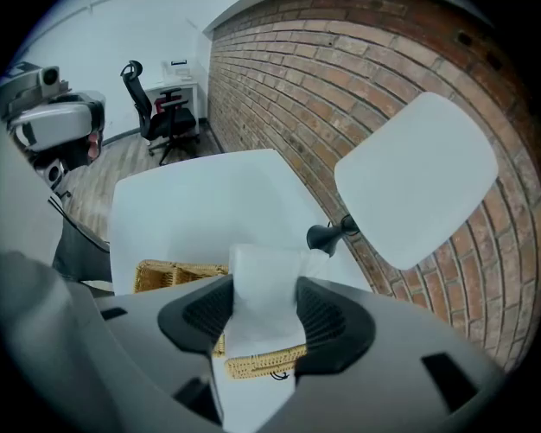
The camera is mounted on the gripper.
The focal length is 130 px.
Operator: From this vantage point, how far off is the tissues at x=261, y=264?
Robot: Approximately 9.6 centimetres
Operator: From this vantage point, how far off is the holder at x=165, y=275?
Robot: Approximately 20.9 centimetres
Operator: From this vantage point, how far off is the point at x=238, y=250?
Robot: Approximately 9.6 centimetres
